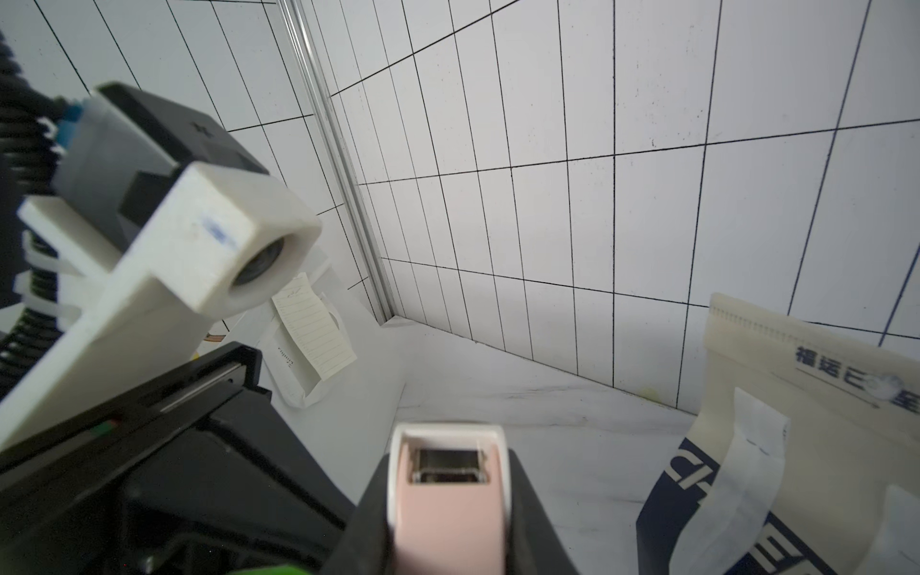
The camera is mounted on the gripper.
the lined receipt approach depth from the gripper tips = 277 mm
